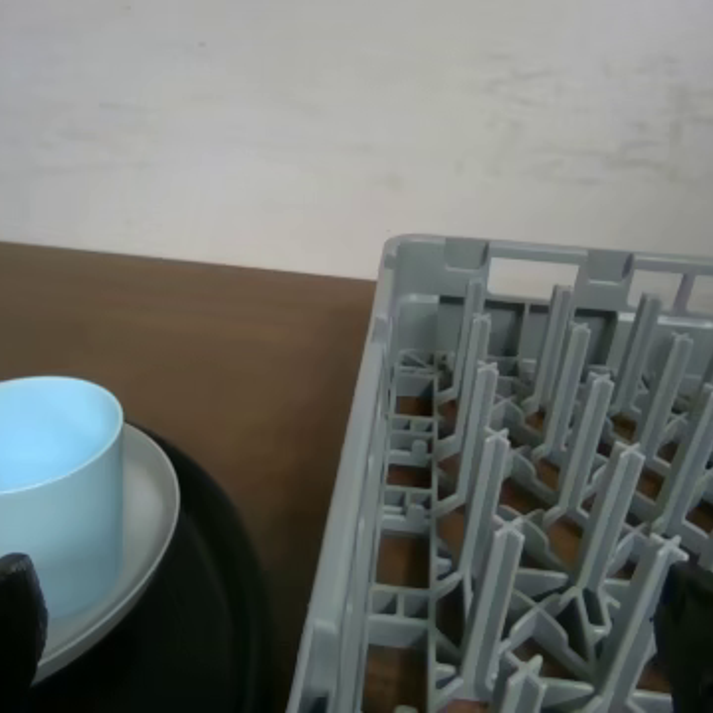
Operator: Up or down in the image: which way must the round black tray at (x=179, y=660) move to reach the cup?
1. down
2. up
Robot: 2
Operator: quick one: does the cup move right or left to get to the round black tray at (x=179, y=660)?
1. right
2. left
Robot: 1
